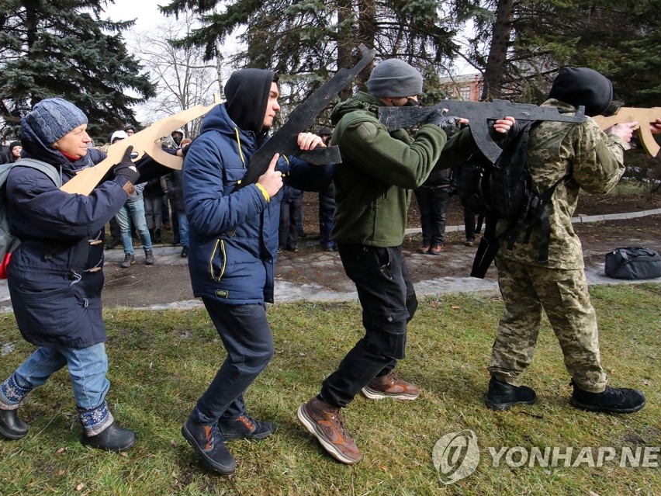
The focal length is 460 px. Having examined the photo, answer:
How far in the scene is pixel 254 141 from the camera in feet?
7.81

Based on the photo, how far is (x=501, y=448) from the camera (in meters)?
2.76

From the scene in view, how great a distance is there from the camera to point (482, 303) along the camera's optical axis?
5.31 meters

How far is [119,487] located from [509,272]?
8.66ft

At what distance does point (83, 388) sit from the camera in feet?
8.02

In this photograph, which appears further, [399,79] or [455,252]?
[455,252]

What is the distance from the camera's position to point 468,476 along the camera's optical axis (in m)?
2.53

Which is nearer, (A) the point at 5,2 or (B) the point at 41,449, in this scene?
(B) the point at 41,449

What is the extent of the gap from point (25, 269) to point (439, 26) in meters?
10.0

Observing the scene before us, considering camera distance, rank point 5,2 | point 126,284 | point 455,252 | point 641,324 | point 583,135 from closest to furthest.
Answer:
point 583,135
point 641,324
point 126,284
point 455,252
point 5,2

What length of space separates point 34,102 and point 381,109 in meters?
10.9

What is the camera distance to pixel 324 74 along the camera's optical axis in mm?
9477

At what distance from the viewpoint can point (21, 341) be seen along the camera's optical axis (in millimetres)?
3903

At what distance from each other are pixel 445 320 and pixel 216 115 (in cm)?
330

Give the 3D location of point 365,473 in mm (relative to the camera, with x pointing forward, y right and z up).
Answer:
(2513, 186, -1222)

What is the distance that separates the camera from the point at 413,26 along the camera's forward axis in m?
9.95

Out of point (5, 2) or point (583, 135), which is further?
point (5, 2)

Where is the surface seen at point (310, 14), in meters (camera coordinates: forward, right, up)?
(9.17, -0.40, 4.63)

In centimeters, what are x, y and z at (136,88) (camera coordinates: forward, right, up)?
(1147, -486, 399)

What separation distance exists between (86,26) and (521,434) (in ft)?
40.6

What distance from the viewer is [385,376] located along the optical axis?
325 centimetres

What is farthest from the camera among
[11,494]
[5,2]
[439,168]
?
[5,2]

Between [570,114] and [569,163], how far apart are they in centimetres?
29
